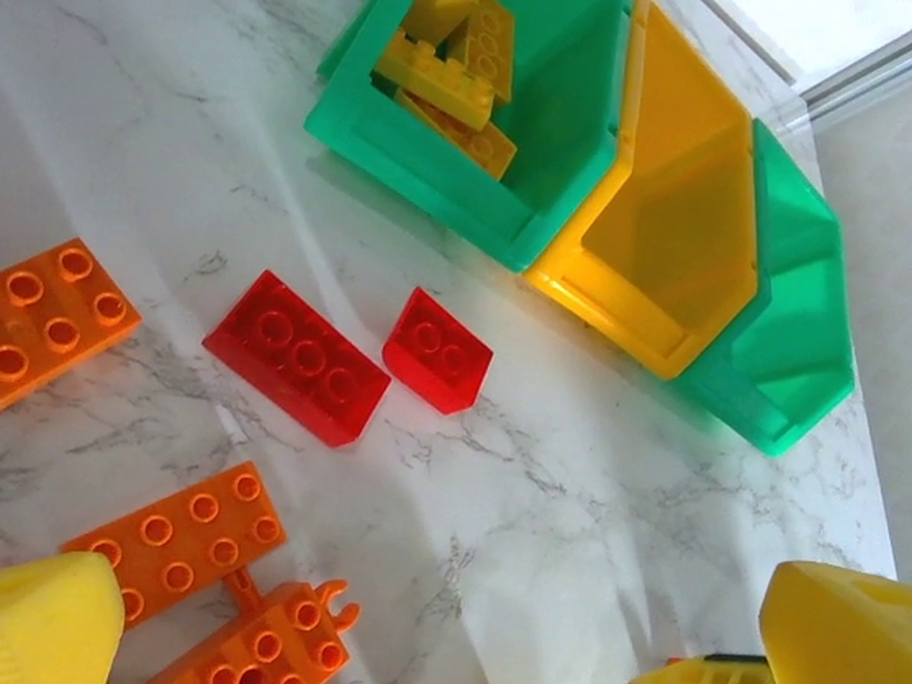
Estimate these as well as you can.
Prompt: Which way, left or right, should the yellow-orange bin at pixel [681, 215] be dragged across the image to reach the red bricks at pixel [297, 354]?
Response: left

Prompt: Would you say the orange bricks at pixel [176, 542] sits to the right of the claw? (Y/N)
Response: N

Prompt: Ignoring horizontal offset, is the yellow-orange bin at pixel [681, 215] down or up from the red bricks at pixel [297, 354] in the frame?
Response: up

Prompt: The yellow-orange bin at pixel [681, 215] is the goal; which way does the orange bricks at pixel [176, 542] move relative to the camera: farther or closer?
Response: farther

